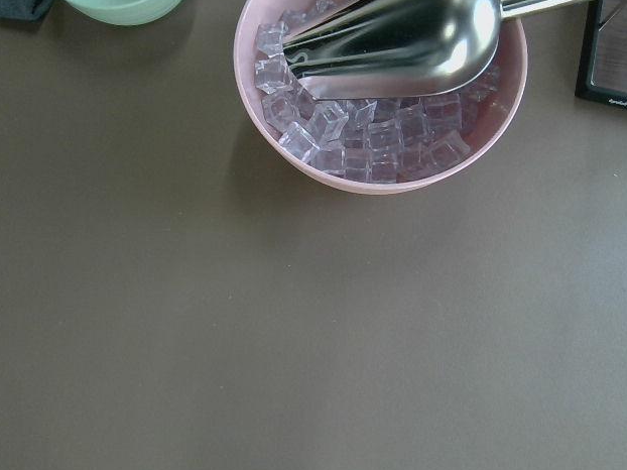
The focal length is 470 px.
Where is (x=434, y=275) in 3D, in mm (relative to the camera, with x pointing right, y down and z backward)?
(99, 33, -381)

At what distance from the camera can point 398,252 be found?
385 mm

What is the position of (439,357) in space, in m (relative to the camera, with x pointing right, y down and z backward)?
(0.099, 0.097, -0.368)

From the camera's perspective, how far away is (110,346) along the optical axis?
1.225ft

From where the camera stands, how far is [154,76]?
0.42m

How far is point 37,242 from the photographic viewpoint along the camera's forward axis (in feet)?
1.28

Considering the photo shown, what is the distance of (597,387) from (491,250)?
13.2cm

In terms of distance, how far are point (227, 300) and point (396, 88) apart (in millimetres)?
208

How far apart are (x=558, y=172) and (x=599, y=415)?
196mm

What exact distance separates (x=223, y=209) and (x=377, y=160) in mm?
137

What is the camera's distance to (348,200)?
39.4 cm

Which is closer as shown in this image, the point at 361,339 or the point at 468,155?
the point at 468,155

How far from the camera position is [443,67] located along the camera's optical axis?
1.003 ft

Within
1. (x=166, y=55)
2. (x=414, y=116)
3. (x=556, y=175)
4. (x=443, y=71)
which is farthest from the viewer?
(x=166, y=55)

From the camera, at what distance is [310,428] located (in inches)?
14.14

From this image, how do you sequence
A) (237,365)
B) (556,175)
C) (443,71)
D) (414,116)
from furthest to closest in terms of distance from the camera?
(556,175) > (237,365) > (414,116) > (443,71)

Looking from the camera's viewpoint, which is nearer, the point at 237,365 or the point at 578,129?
the point at 237,365

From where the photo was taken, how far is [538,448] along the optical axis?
1.160 ft

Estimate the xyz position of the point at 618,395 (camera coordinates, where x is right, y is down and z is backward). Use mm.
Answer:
(237, 125, -360)

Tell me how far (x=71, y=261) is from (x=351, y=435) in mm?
266

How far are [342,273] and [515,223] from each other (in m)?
0.15

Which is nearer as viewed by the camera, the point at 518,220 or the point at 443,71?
the point at 443,71

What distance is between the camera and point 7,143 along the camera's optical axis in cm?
40.9
